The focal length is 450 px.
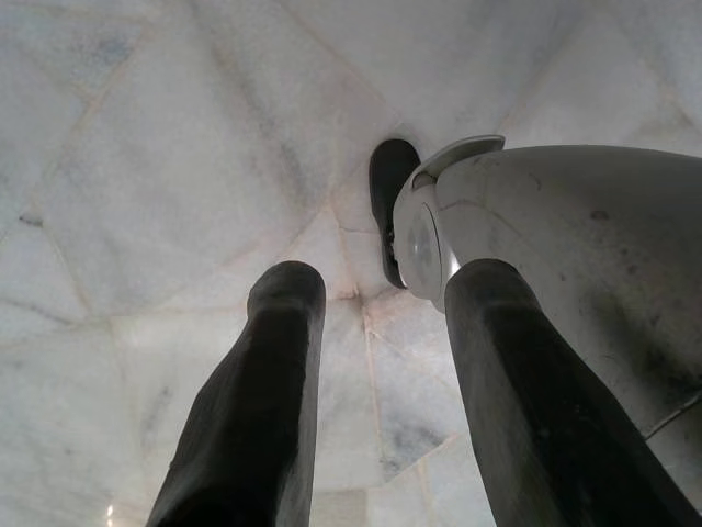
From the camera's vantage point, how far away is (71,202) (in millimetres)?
580

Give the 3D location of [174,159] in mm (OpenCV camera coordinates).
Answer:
(-230, -133, 567)

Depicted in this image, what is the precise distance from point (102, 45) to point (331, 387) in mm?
530

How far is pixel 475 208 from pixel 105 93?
547mm

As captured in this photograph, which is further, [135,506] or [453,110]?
[135,506]

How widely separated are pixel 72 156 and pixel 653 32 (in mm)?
737

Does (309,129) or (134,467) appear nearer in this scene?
(309,129)

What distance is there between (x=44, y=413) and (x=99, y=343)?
0.485 ft

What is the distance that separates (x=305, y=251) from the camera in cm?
59.5

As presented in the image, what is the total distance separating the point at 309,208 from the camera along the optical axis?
0.582 metres

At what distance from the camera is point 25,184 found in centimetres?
57.6

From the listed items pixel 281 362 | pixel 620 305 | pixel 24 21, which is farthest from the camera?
pixel 24 21

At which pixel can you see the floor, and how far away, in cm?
(166, 165), 56.9 cm

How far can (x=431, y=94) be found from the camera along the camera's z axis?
0.548 meters

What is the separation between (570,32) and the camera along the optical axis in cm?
53.3

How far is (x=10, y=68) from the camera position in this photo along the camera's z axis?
54.3 cm

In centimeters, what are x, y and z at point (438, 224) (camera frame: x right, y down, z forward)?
(4.2, -2.0, 22.7)

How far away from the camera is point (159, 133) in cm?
56.0
